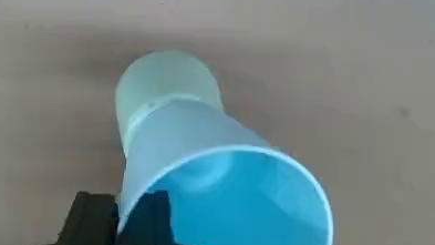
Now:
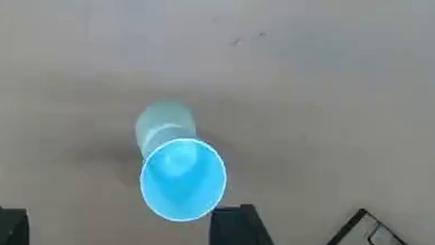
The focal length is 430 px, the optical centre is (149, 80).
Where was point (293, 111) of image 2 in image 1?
[390, 73]
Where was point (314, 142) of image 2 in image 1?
[420, 127]
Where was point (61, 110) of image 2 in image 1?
out of view
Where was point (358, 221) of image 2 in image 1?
out of view
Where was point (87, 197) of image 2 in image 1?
[32, 217]
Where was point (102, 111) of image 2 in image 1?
[53, 70]
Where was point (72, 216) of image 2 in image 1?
out of view
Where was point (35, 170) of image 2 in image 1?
out of view
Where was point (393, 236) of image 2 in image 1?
out of view
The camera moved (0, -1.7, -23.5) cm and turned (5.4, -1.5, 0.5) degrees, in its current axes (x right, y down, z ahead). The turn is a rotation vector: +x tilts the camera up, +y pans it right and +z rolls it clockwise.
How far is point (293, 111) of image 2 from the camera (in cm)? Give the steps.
Match in image 1: (390, 73)
Lens distortion: small
Without the rotation = (390, 73) rotated by (-5.4, 1.5, -0.5) degrees = (406, 112)
Shift in x = 406 - 293 = 113 px
Pixels from centre = 406 - 149 = 257 px
Depth = (focal length * move right - pixels from centre * move ahead) / shift = (430 * 0 - 257 * (-23.5)) / 113 = (0 - (-6039.5)) / 113 = 6039.5 / 113 = 53.4 cm
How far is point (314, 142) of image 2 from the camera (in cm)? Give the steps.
Match in image 1: (420, 127)
Lens distortion: small
Without the rotation = (420, 127) rotated by (-5.4, 1.5, -0.5) degrees = (441, 167)
Shift in x = 441 - 314 = 127 px
Pixels from centre = 441 - 149 = 292 px
Depth = (focal length * move right - pixels from centre * move ahead) / shift = (430 * 0 - 292 * (-23.5)) / 127 = (0 - (-6862)) / 127 = 6862 / 127 = 54.0 cm
